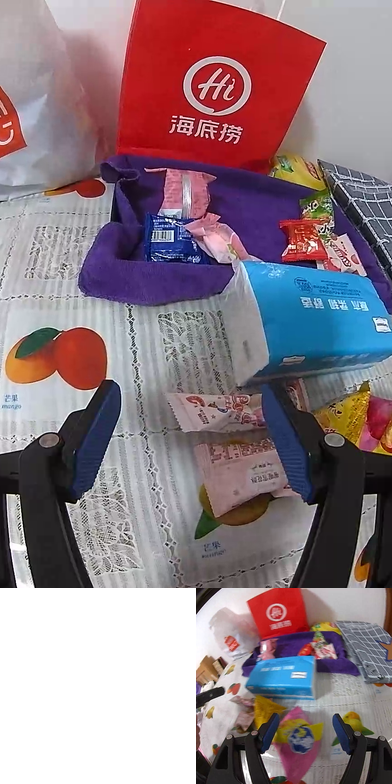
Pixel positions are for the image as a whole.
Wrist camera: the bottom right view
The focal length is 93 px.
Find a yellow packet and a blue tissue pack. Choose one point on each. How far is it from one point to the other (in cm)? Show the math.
Yellow packet: at (265, 711), depth: about 14.8 cm
Blue tissue pack: at (283, 676), depth: about 16.9 cm
Gap in the image plane: about 6.8 cm
Depth gap = 16.9 - 14.8 = 2.1 cm
Total distance = sqrt(gap in the image plane^2 + depth gap^2) = sqrt(6.8^2 + 2.1^2) = 7.1 cm
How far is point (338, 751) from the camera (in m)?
0.128
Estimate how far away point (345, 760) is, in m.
0.117
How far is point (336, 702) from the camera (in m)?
0.187
